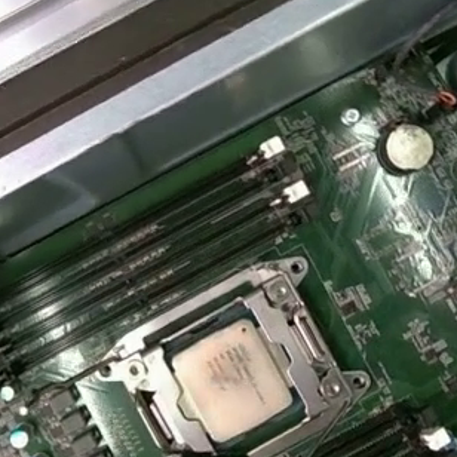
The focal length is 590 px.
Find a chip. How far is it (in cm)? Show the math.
Pixel: (229, 377)
Opposite edges: (203, 338), (251, 430)
Size in pixels = √((251 - 203)² + (430 - 338)²) = 104 px
Physical size ≈ 4.3 cm
Depth = focal length × physical size / size in pixels = 590 × 4.3 / 104 = 24.4 cm
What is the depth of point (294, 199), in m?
0.24
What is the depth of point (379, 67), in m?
0.26
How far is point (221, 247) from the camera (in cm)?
25.4
